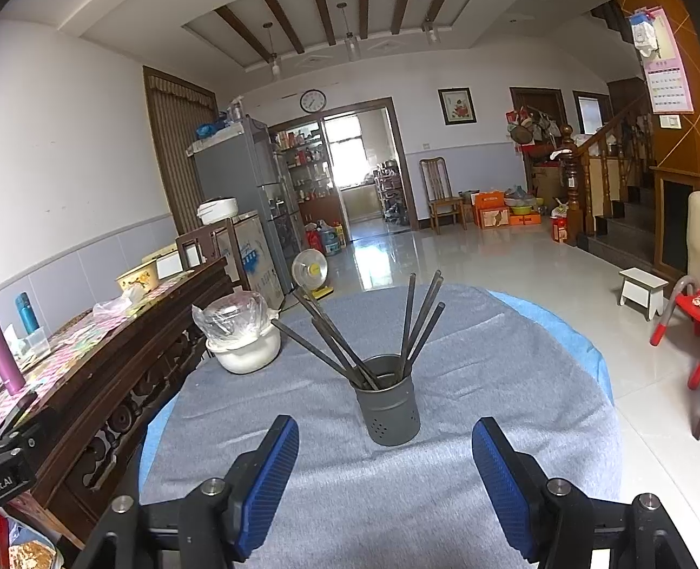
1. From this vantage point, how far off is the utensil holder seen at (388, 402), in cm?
I'd estimate 37.2cm.
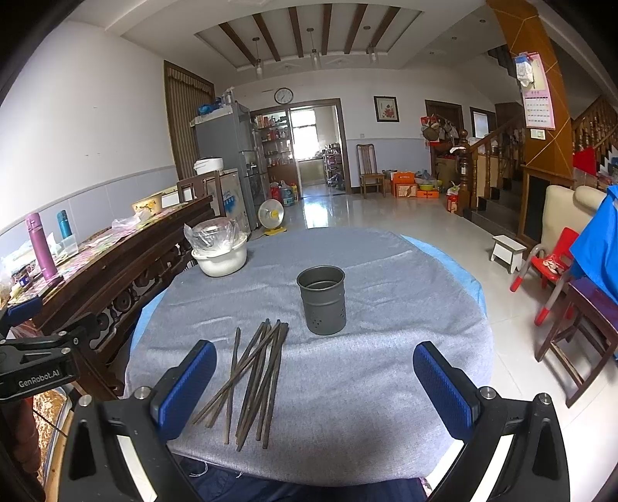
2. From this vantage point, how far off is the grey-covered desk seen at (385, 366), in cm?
I'd estimate 32.4cm.
